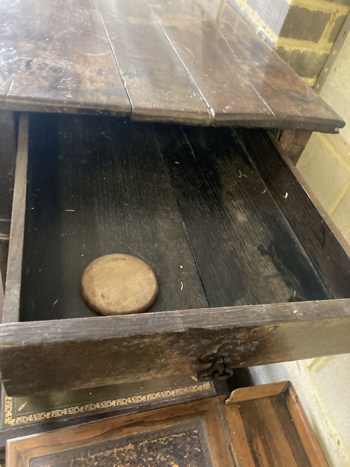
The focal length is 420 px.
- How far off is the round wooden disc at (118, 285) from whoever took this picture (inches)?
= 20.3
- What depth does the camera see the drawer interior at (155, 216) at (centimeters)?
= 62.1
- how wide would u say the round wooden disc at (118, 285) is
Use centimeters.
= 9.6
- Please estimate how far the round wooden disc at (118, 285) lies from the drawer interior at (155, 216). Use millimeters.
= 143
